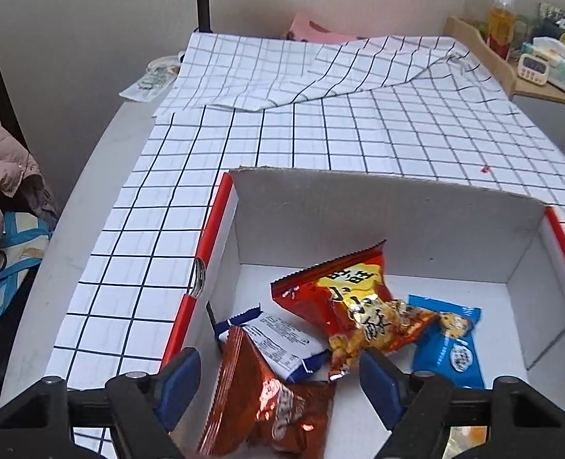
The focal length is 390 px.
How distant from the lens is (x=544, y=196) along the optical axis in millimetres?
459

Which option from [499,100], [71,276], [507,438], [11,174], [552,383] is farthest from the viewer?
[11,174]

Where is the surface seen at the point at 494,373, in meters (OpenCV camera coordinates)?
(0.184, 0.121, 0.280)

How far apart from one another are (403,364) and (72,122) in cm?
109.2

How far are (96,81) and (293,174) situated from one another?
2.921 ft

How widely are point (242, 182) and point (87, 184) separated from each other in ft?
0.961

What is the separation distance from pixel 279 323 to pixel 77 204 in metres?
0.320

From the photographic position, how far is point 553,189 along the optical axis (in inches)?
18.57

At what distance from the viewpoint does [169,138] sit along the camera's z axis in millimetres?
547

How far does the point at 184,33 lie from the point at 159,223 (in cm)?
68.3

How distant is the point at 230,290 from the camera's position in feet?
1.057

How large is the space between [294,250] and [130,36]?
32.64 inches

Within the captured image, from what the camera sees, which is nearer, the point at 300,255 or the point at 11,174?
the point at 300,255

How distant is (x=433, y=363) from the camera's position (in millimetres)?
262

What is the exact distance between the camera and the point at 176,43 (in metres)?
0.887

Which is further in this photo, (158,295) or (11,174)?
(11,174)

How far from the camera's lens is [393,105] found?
0.632 metres

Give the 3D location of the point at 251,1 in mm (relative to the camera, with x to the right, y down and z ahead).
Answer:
(-77, -576, 849)

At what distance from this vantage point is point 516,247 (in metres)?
0.313

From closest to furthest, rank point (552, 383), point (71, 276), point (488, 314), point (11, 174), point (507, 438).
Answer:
point (507, 438)
point (552, 383)
point (488, 314)
point (71, 276)
point (11, 174)

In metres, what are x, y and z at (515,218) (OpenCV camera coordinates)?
(0.203, -0.013, 0.294)

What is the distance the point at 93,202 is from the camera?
450 millimetres

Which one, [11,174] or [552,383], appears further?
[11,174]
